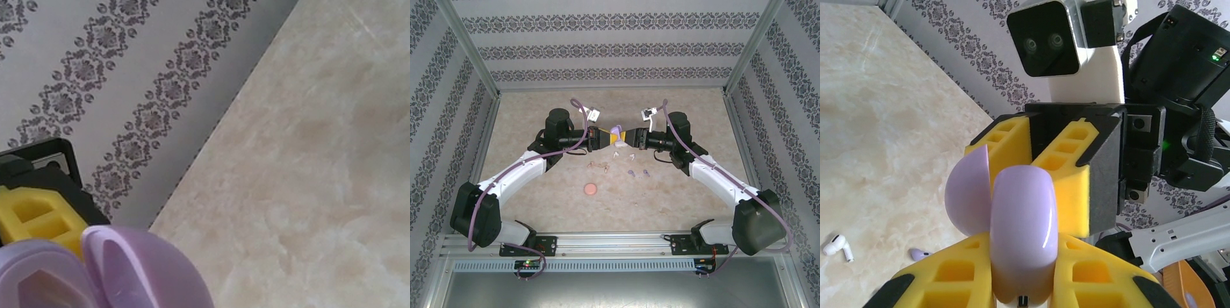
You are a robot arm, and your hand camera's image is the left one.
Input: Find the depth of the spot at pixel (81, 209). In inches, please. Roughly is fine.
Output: 5 in.
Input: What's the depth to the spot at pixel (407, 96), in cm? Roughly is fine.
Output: 45 cm.
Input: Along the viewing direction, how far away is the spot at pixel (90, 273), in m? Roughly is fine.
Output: 0.10 m.
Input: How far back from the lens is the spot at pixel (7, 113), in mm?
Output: 666 mm.
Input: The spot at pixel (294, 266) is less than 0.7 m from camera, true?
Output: Yes.
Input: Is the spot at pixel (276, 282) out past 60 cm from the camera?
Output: No.
